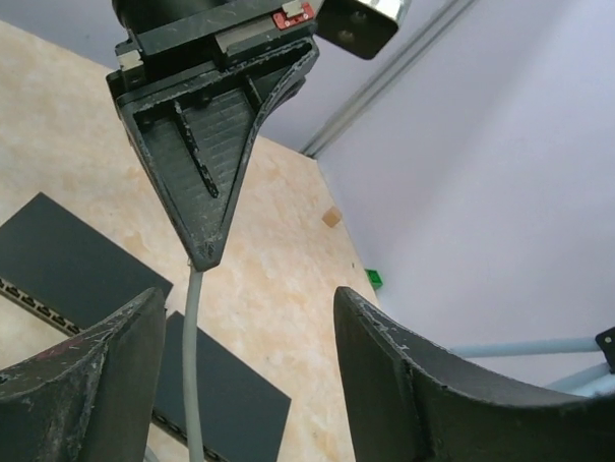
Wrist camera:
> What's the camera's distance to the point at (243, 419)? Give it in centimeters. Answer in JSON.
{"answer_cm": 41}
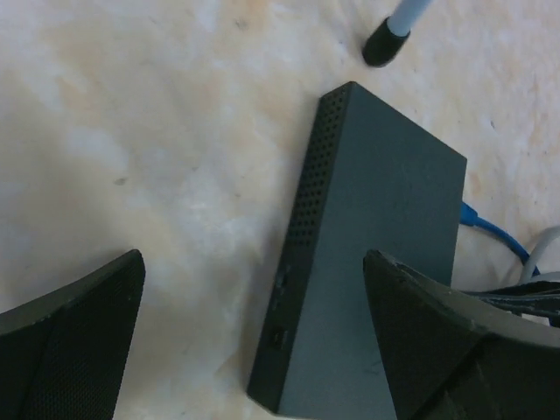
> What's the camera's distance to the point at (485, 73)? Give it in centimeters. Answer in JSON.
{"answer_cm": 31}
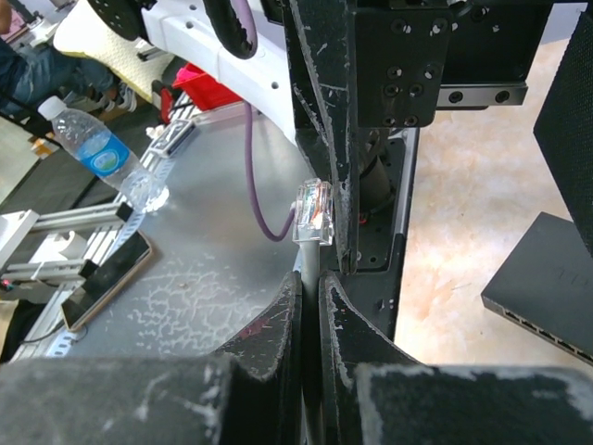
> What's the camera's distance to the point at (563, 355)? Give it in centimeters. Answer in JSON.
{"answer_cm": 30}
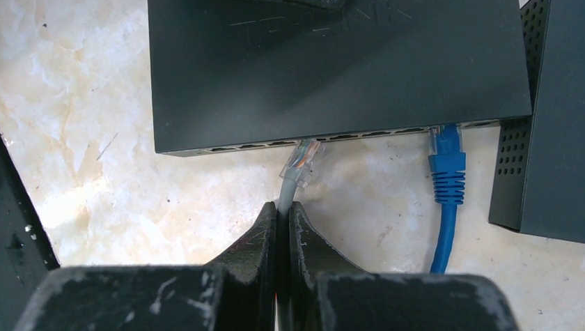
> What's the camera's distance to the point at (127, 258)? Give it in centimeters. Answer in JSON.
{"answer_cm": 17}
